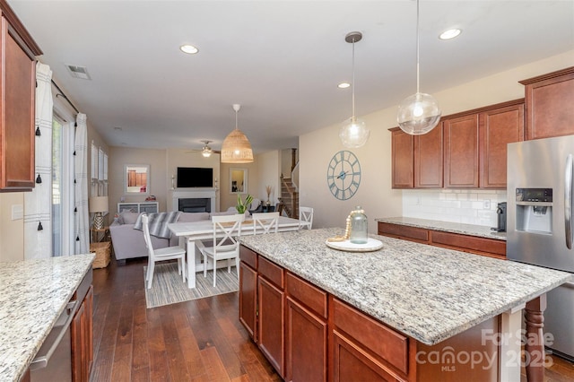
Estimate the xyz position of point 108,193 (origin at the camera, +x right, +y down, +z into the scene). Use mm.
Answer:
(-5420, 68, 8492)

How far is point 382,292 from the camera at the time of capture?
1229 millimetres

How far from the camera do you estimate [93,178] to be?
550 centimetres

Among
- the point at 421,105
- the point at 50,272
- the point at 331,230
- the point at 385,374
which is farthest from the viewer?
the point at 331,230

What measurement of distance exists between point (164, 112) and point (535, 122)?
15.6 feet

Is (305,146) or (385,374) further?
(305,146)

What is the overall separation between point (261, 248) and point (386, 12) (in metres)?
1.95

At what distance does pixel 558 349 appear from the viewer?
7.54 feet

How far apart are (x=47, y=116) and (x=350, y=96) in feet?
11.0

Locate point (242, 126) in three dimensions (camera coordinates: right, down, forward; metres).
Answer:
(-0.90, -1.31, 5.68)

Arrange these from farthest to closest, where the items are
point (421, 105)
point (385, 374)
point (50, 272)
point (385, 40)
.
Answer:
1. point (385, 40)
2. point (421, 105)
3. point (50, 272)
4. point (385, 374)

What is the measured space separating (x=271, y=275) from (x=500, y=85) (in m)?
3.28

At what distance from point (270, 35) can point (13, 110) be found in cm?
174

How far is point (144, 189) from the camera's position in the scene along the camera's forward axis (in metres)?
9.10

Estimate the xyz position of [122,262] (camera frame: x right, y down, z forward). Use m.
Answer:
(-2.93, 1.27, 4.97)

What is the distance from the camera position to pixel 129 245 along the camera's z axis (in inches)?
193

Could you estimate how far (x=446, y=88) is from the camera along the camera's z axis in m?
3.59

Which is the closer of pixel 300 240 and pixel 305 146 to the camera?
pixel 300 240

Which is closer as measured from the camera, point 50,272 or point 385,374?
point 385,374

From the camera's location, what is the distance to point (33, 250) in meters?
2.38

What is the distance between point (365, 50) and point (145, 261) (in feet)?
16.2

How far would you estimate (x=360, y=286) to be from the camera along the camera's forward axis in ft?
4.30

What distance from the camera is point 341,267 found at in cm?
162
